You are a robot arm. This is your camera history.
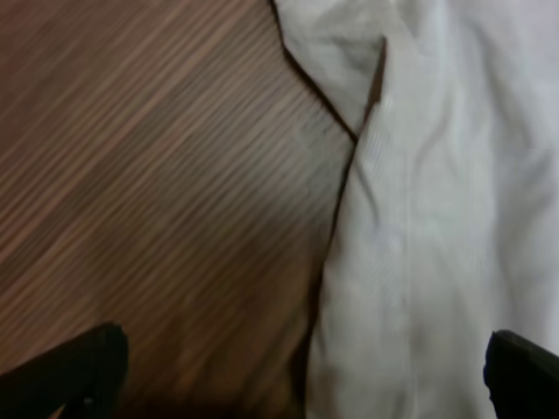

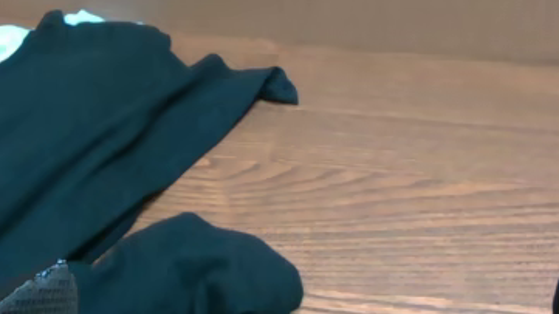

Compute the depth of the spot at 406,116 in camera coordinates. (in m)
From the lens, the spot at 406,116 is about 0.478 m away.

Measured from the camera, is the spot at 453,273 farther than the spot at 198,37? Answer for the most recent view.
No.

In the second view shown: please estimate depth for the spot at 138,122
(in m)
The z-distance from the camera to the spot at 138,122 is 0.399 m.

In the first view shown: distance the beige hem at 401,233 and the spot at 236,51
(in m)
The 3D distance between the beige hem at 401,233 and the spot at 236,51 comes to 0.109 m.

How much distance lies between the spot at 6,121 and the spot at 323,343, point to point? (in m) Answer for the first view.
A straight line from the spot at 6,121 to the spot at 323,343 would be 0.171 m long.

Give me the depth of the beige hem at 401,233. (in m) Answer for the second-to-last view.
The scene depth at the beige hem at 401,233 is 0.164 m.

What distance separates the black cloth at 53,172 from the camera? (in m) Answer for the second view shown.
Relative to the camera, the black cloth at 53,172 sits at a depth of 0.338 m.

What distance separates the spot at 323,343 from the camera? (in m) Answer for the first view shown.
The estimated depth of the spot at 323,343 from the camera is 0.164 m.

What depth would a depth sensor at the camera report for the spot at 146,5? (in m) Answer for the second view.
In camera coordinates, the spot at 146,5 has a depth of 0.599 m.

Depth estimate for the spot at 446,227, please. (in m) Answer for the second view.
From the lens, the spot at 446,227 is about 0.355 m away.

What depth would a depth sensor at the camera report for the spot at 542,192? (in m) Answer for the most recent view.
By my estimate, the spot at 542,192 is 0.389 m from the camera.

